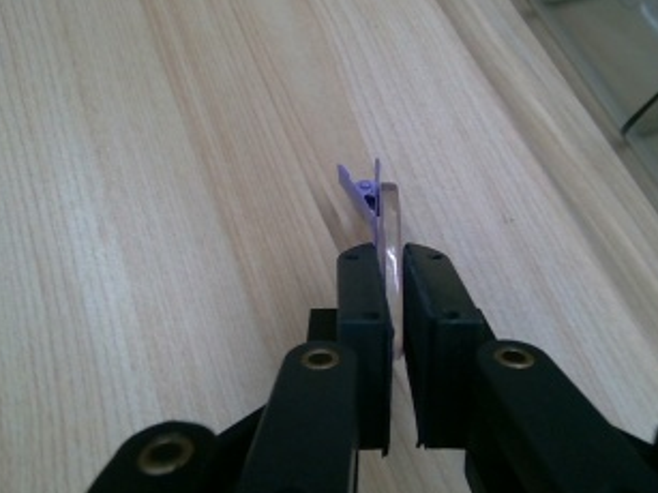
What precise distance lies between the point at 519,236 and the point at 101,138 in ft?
0.406

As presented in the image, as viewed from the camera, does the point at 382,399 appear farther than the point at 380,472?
No

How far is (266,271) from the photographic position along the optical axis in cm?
12.5

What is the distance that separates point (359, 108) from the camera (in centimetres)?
14.5

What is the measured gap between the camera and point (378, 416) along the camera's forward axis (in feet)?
0.251

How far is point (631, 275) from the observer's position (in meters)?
0.128

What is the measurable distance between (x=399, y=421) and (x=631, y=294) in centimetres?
7.8

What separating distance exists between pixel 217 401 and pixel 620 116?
0.150 m

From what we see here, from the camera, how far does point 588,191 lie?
0.138 metres

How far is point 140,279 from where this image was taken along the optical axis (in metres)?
0.123

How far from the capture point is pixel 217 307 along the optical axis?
0.396 ft

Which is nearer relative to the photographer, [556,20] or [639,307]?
[639,307]

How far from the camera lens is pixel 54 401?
0.111 meters

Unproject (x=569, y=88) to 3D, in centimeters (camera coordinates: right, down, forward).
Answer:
(8.0, -5.3, 15.2)

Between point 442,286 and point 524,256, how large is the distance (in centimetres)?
5.9

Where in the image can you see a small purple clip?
[374, 196]

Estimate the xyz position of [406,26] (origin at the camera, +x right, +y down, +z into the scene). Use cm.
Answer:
(2.7, -7.5, 15.9)

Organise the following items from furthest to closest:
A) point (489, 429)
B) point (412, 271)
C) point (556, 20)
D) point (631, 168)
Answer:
point (556, 20) → point (631, 168) → point (412, 271) → point (489, 429)
